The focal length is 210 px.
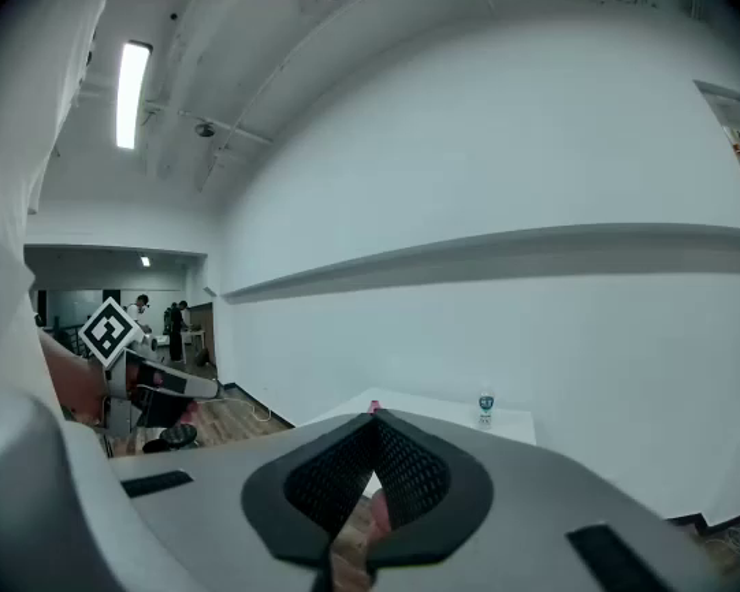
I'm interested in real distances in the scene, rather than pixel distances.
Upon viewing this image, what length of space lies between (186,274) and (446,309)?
610.1 centimetres

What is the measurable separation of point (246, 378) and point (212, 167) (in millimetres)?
3003

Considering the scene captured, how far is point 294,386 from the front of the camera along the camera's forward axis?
68.53 inches

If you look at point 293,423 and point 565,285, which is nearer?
point 565,285

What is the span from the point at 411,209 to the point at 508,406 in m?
0.992

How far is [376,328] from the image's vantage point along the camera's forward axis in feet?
3.930

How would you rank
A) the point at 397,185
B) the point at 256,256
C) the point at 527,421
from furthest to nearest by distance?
the point at 256,256
the point at 397,185
the point at 527,421

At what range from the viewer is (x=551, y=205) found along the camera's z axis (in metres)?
0.567

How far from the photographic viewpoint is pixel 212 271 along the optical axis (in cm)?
291.7

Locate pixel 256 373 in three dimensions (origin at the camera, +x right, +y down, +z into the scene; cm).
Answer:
(-143.4, 96.5, 231.6)

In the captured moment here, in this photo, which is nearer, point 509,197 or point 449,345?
point 509,197

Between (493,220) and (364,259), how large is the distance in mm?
666

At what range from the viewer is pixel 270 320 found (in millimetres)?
2056

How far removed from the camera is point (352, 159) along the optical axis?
118.6cm

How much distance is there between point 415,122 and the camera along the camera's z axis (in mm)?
920

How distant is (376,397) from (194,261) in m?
5.494

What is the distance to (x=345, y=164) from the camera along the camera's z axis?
1.218 metres

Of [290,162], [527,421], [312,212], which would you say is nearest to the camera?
[527,421]

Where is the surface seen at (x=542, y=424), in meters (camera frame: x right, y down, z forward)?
(0.735, 0.534, 0.631)

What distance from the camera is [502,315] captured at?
792 mm

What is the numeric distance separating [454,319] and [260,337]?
2.141m

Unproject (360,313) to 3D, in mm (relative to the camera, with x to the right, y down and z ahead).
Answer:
(-60, 110, 1284)

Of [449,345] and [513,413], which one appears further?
[449,345]
